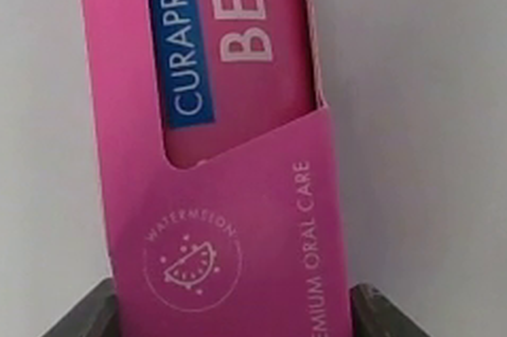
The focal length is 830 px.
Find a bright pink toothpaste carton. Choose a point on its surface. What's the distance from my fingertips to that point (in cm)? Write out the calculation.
Where the fingertips would meet: pixel (240, 302), depth ≈ 14.9 cm
Bright pink toothpaste carton: pixel (211, 113), depth ≈ 13.6 cm
Ahead = object depth - fingertip depth = 13.6 - 14.9 = -1.3 cm
Right of the fingertips ≈ -0.5 cm
Down from the fingertips ≈ -3.2 cm
Straight-line distance = √(ahead² + right² + down²) = √((-1.3)² + (-0.5)² + (-3.2)²) = 3.5 cm
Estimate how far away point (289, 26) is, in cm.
14.1
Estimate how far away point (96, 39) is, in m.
0.134
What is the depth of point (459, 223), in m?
0.155
